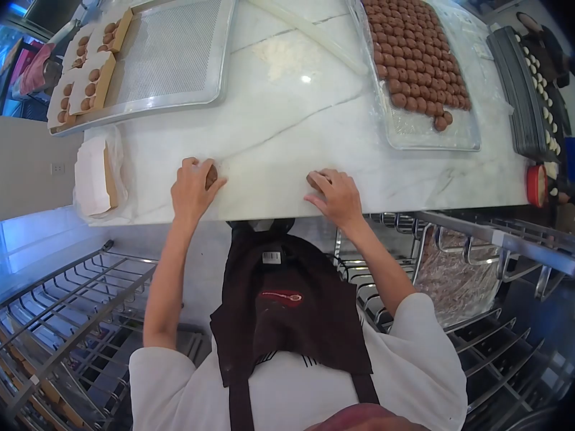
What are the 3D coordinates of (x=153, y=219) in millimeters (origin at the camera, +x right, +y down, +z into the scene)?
(-343, 9, 492)

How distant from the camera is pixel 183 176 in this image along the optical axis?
1.337 feet

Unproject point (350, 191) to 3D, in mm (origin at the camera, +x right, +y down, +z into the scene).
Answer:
(126, -49, 431)

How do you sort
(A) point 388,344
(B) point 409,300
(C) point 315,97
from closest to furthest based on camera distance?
(A) point 388,344
(B) point 409,300
(C) point 315,97

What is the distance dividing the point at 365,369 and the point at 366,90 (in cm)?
56.9

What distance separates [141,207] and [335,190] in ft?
1.53

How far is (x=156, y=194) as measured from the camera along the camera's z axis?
48.3cm

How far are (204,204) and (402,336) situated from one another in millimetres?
426

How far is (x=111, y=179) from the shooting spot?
381 millimetres

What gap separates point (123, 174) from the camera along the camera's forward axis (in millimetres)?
422

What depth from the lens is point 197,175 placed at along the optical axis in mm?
416

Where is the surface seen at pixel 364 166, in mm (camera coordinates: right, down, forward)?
(184, -116, 497)

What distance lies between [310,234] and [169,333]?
43.69 inches

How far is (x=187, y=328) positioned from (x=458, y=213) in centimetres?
138.5

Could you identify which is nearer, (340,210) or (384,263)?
(384,263)

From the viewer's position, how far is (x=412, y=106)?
18.15 inches

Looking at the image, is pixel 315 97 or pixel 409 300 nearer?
pixel 409 300

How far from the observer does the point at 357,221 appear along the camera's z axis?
428mm

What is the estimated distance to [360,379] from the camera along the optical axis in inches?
7.28

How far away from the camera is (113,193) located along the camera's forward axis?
0.39 metres

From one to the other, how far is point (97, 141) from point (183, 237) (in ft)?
1.16

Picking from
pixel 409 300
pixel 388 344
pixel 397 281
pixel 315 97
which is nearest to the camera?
pixel 388 344
